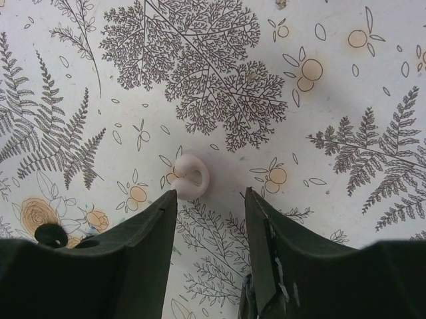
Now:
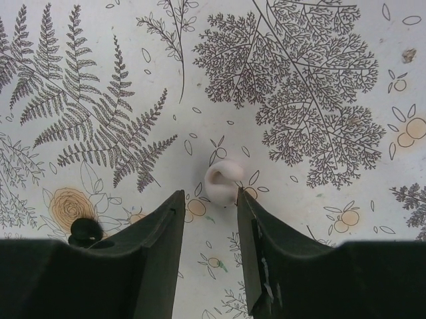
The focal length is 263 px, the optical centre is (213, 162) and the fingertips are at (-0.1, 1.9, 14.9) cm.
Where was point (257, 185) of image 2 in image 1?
[183, 161]
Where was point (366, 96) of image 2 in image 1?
[255, 49]
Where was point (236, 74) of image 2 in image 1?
[139, 59]
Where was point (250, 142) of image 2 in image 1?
[167, 120]
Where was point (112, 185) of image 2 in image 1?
[65, 188]
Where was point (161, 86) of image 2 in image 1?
[82, 86]
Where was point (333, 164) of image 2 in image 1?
[246, 124]
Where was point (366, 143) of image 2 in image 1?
[269, 96]
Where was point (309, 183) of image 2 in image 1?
[229, 148]
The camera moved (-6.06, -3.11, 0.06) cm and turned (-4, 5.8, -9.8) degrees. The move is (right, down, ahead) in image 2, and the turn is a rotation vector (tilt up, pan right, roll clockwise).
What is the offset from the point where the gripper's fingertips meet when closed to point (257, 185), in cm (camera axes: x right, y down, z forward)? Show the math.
Match in image 1: (183, 161)
Lens distortion: small
With the camera's turn undone = (183, 161) rotated by (4, -5.8, 9.8) degrees = (158, 135)
Parallax in x = 158 − 257 = -99 px
Pixels from centre = 158 − 213 = -55 px
Depth = (focal length × move right − pixels from centre × move ahead) / parallax = (263 × (-6.06) − (-55) × 0.06) / (-99) = (-1593.78 − (-3.3)) / (-99) = -1590.48 / (-99) = 16.1 cm
Right of the camera = (x − centre x) × depth / focal length = (257 − 213) × 16.1 / 263 = 2.7 cm
Down from the camera = (y − centre y) × depth / focal length = (185 − 162) × 16.1 / 263 = 1.4 cm
Offset = (right, down, depth) − fingertips = (2.7, 1.4, 16.1) − (-0.1, 1.9, 14.9) = (2.8, -0.5, 1.2) cm
If I closed now, would that point be between the fingertips? maybe
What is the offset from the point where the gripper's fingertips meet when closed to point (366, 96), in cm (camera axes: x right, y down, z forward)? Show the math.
Match in image 1: (255, 49)
Lens distortion: small
With the camera's turn undone = (255, 49) rotated by (4, -5.8, 9.8) degrees = (250, 35)
Parallax in x = 250 − 366 = -116 px
Pixels from centre = 250 − 213 = 37 px
Depth = (focal length × move right − pixels from centre × move ahead) / parallax = (263 × (-6.06) − 37 × 0.06) / (-116) = (-1593.78 − 2.22) / (-116) = -1596 / (-116) = 13.8 cm
Right of the camera = (x − centre x) × depth / focal length = (366 − 213) × 13.8 / 263 = 8.0 cm
Down from the camera = (y − centre y) × depth / focal length = (96 − 162) × 13.8 / 263 = -3.5 cm
Offset = (right, down, depth) − fingertips = (8.0, -3.5, 13.8) − (-0.1, 1.9, 14.9) = (8.1, -5.4, -1.1) cm
If I closed now, would that point be between the fingertips? no
